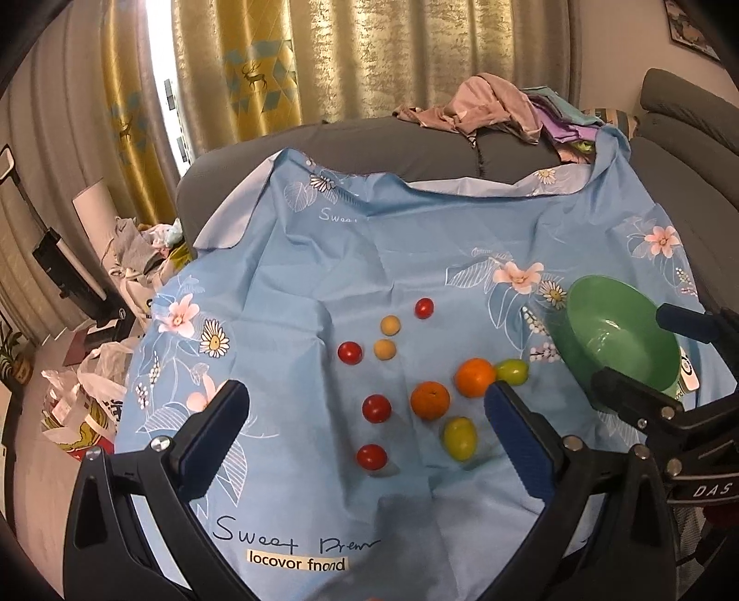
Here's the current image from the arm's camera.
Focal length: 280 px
how far away is the point at <301, 94> from the point at <342, 364>
Give it in inches. Answer: 38
hey which is further back, the point at <342, 364> or the point at <301, 94> Answer: point at <301, 94>
how far away is the point at <518, 454> from the camera in this shot
Give it in inches. Answer: 3
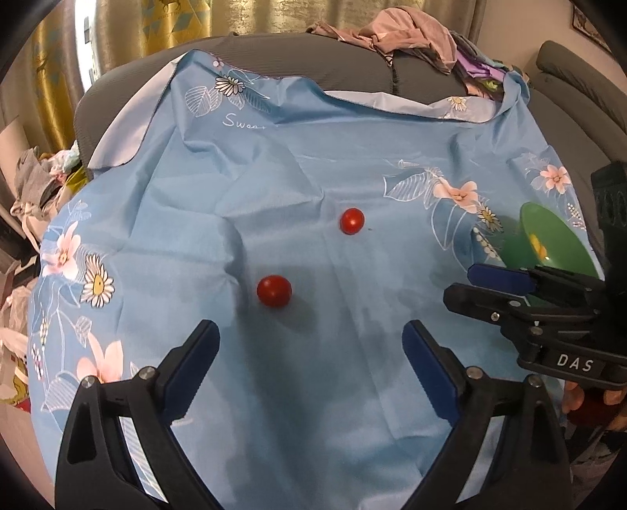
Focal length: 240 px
how far away is the point at <237, 275> from the point at <121, 155>
Give it in inches. Answer: 16
hey which is further back, the point at <417, 182> or the point at <213, 211> Answer: point at <417, 182>
how far away is the point at <121, 155> from the camera in this shot
Give it in inches. Answer: 13
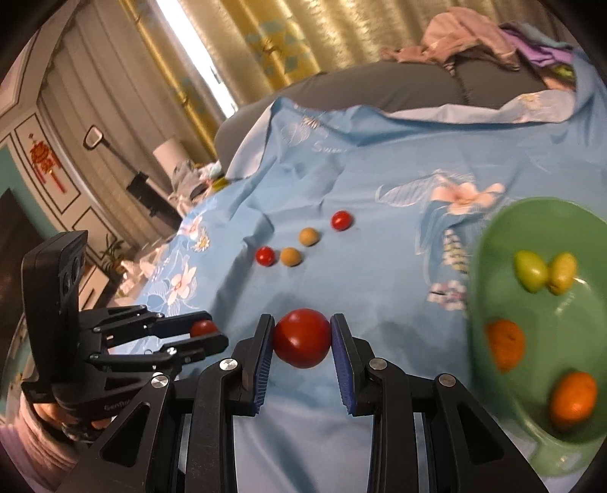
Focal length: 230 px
how far away is the point at <386, 256> from the point at <158, 243>
Give it in inches. Answer: 83
hey which is further back, the point at <322, 348> or the point at <179, 219> Answer: point at <179, 219>
how far away is the point at <215, 99> from the camera in this shot
Give it in inches. Answer: 34
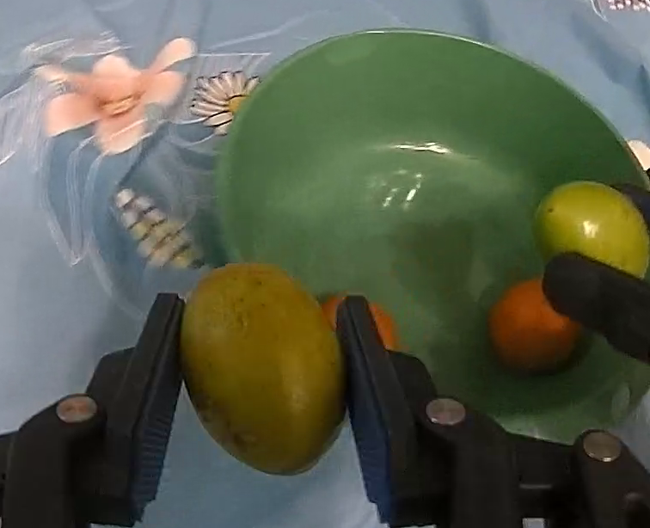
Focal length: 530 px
how far away is the point at <553, 233> from the point at <158, 274>
Give it in inches. Answer: 6
hey which is further back, the point at <553, 233> or the point at <436, 248> Answer: point at <436, 248>
how far away is the point at <576, 383> from the camera in this shot
Give it in inches. Answer: 8
